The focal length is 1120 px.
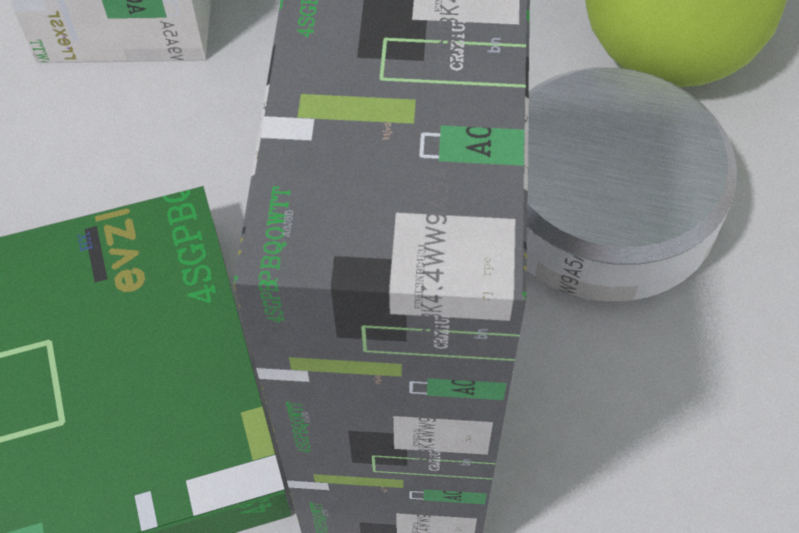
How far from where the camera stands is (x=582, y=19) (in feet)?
1.54

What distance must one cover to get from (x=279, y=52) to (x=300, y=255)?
0.168ft

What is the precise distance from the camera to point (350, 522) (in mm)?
332

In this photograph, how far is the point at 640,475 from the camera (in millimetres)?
367

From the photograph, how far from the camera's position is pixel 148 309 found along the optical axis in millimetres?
373

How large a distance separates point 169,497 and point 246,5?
225 millimetres

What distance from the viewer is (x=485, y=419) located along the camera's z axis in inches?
10.17

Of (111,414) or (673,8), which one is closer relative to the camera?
(111,414)

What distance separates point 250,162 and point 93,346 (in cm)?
10.3

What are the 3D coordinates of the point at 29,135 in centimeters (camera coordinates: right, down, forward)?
(-14.6, -5.2, 44.0)

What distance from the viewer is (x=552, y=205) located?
37.9 centimetres

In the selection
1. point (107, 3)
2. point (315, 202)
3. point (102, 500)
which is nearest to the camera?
point (315, 202)

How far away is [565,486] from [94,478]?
150 millimetres

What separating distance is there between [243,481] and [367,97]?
0.15 meters

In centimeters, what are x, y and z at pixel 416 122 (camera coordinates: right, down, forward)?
(0.4, -3.0, 22.9)

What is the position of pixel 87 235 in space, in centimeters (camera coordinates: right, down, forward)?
(-10.8, -1.1, 38.9)

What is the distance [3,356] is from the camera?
0.36 m

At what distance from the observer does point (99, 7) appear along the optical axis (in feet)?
1.42

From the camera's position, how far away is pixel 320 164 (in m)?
0.22

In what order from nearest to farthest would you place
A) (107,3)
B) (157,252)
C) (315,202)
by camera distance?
(315,202) → (157,252) → (107,3)

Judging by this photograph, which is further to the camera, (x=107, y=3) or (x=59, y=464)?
(x=107, y=3)

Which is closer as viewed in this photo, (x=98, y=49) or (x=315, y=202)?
(x=315, y=202)
